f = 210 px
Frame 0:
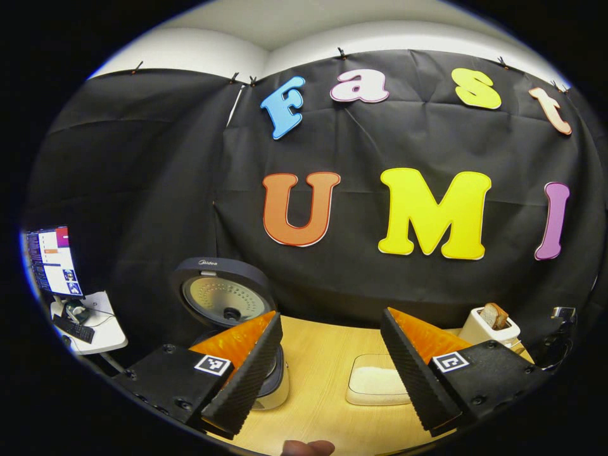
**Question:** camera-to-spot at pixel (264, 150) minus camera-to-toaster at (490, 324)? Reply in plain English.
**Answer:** About 51.0 cm further away.

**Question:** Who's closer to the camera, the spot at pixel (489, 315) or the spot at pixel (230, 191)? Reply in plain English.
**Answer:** The spot at pixel (489, 315) is closest.

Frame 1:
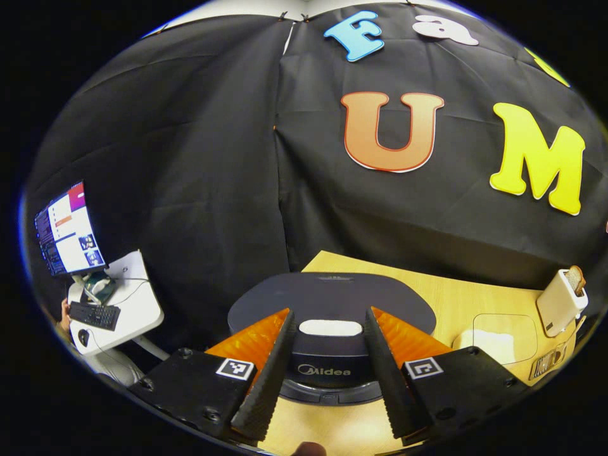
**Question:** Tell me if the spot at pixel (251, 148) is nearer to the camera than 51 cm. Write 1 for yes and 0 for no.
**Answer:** 0

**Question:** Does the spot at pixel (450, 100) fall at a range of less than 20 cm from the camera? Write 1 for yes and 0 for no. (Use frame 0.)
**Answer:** 0

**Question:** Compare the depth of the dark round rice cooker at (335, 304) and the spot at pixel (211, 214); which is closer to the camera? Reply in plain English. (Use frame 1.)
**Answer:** The dark round rice cooker at (335, 304) is in front.

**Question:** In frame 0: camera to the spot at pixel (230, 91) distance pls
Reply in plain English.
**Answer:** The camera is 82.6 cm from the spot at pixel (230, 91).

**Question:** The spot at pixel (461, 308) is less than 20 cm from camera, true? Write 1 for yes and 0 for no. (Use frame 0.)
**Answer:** 0

